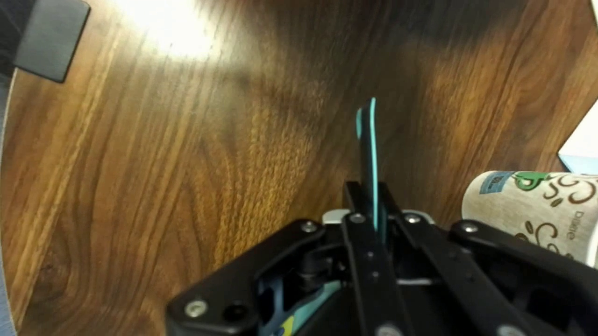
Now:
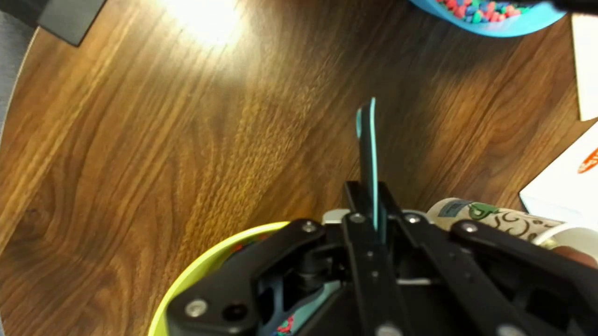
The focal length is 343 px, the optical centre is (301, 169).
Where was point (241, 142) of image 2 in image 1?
[256, 153]
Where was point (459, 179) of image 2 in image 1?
[493, 150]
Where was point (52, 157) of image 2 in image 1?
[58, 207]
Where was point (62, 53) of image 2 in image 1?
[47, 93]
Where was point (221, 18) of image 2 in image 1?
[212, 23]
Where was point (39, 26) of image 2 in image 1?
[16, 67]
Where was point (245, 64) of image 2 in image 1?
[246, 69]
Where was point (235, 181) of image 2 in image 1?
[258, 195]
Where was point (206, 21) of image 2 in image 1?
[196, 29]
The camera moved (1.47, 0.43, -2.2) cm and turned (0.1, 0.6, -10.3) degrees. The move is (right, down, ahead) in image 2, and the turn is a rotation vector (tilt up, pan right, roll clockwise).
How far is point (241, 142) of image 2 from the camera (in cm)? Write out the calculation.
In image 1: (256, 153)
Lens distortion: small
Corrected for the turn = (256, 153) rotated by (-0.1, -0.6, 10.3) degrees = (256, 145)
Parallax in x = 256 − 241 = 15 px
Pixels from centre = 256 − 301 = -45 px
Depth = (focal length × move right − pixels from centre × move ahead) ÷ parallax = (343 × 1.47 − (-45) × (-2.2)) ÷ 15 = (504.21 − 99) ÷ 15 = 405.21 ÷ 15 = 27.0 cm
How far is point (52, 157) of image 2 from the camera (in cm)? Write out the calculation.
In image 1: (58, 207)
Lens distortion: small
Corrected for the turn = (58, 207) rotated by (-0.1, -0.6, 10.3) degrees = (50, 163)
Parallax in y = 163 − 157 = 6 px, too small to triangulate
Depth by eye ≈ 23.3 cm
